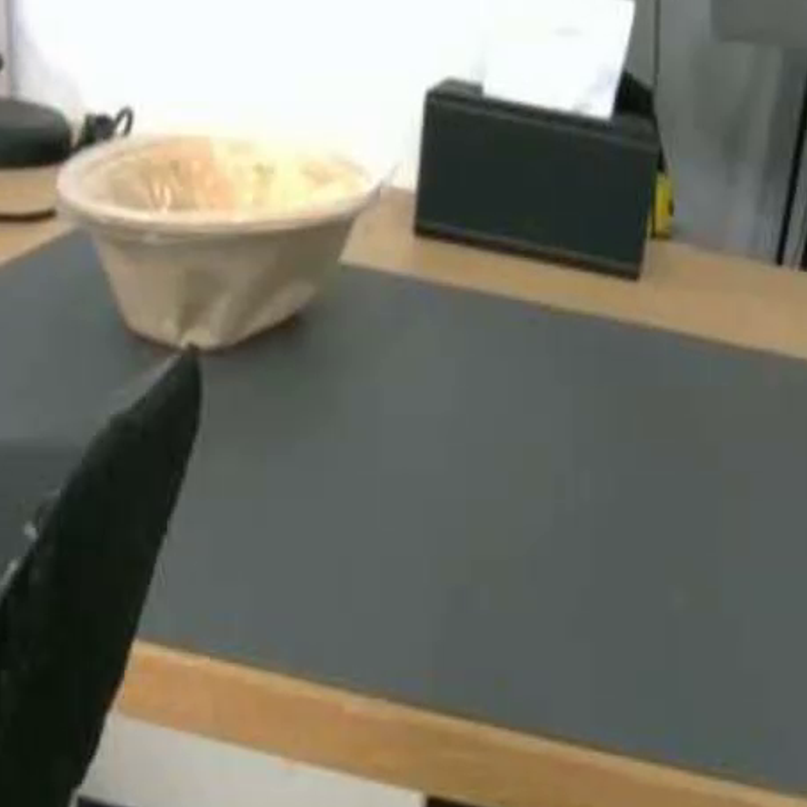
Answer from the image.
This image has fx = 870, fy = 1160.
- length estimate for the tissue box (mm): 192
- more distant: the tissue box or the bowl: tissue box
